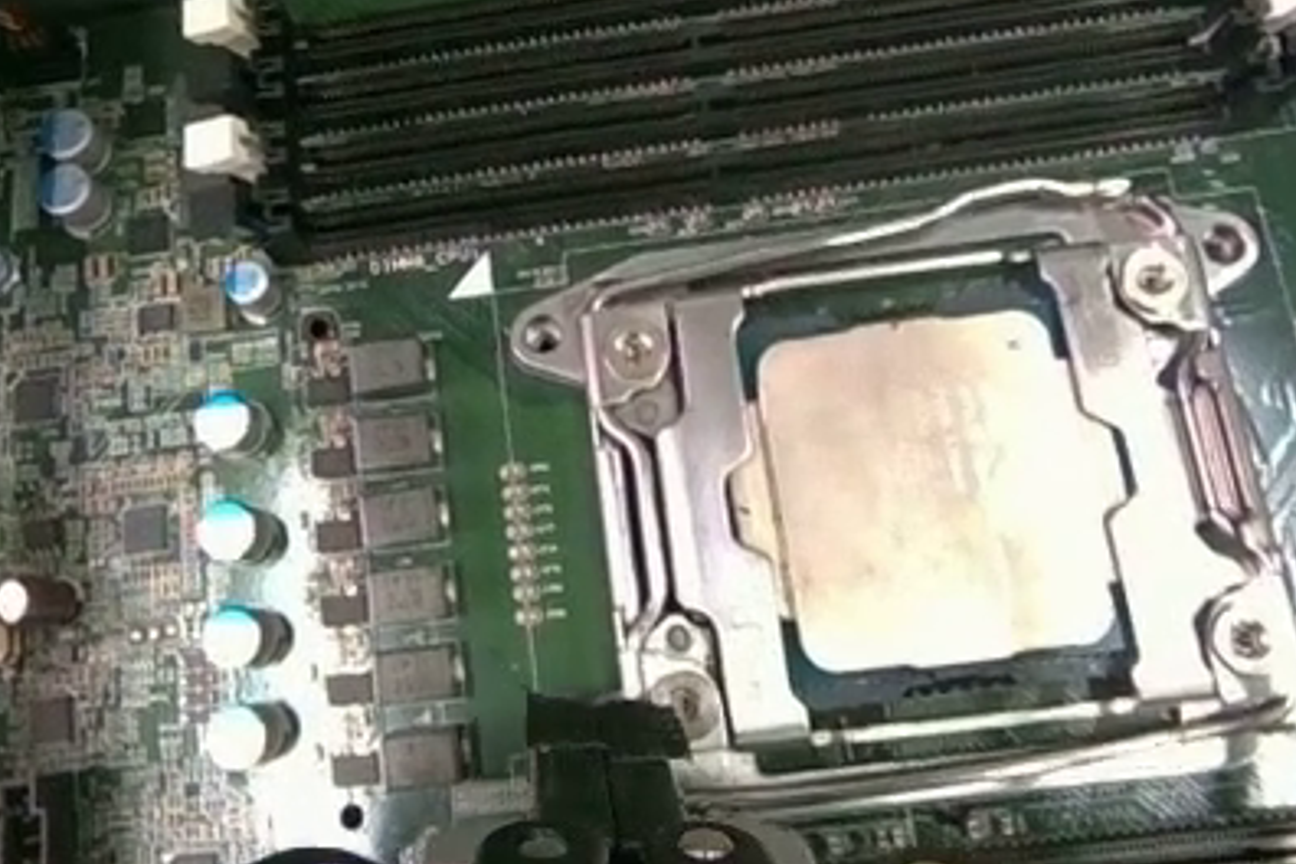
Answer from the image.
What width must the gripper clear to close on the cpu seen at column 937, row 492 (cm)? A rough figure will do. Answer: Roughly 5 centimetres.
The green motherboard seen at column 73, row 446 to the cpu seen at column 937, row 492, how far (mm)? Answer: Roughly 121 millimetres.
